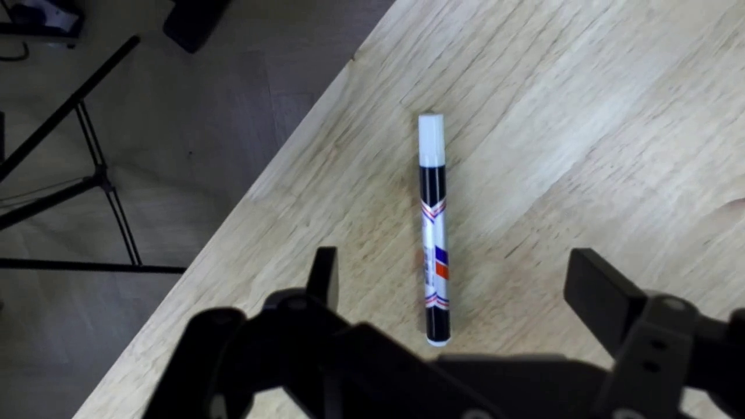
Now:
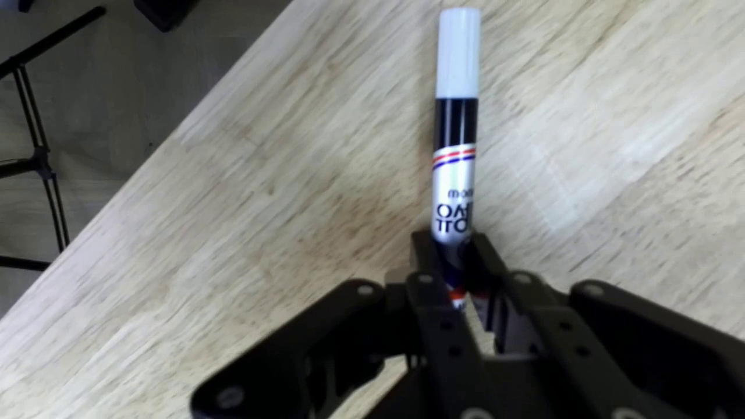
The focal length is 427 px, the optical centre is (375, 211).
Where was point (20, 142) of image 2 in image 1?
[82, 162]
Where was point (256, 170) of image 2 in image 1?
[297, 212]
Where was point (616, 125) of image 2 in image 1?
[523, 163]
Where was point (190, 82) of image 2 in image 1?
[218, 96]
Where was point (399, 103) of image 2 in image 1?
[381, 164]
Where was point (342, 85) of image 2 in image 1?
[345, 157]
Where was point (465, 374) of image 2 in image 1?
on the gripper
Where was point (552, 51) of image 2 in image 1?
[474, 123]
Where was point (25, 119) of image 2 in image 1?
[83, 142]
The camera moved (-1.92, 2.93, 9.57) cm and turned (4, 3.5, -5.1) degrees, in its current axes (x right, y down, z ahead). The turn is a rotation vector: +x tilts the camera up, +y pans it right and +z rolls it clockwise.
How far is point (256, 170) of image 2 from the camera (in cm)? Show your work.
In image 1: (297, 212)
Lens distortion: small
With the camera's turn undone = (297, 212) rotated by (-4, -3.5, 5.1) degrees = (268, 234)
Parallax in y = 234 − 170 = 64 px
Pixels from centre = 234 − 211 = 23 px
Depth = (focal length × move down − pixels from centre × move ahead) ÷ parallax = (427 × 2.93 − 23 × 9.57) ÷ 64 = (1251.11 − 220.11) ÷ 64 = 1031 ÷ 64 = 16.1 cm
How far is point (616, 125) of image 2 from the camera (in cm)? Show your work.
In image 1: (523, 163)
Lens distortion: small
With the camera's turn undone = (523, 163) rotated by (-4, -3.5, 5.1) degrees = (496, 205)
Parallax in x = 496 − 616 = -120 px
Pixels from centre = 496 − 375 = 121 px
Depth = (focal length × move right − pixels from centre × move ahead) ÷ parallax = (427 × (-1.92) − 121 × 9.57) ÷ (-120) = (-819.84 − 1157.97) ÷ (-120) = -1977.81 ÷ (-120) = 16.5 cm
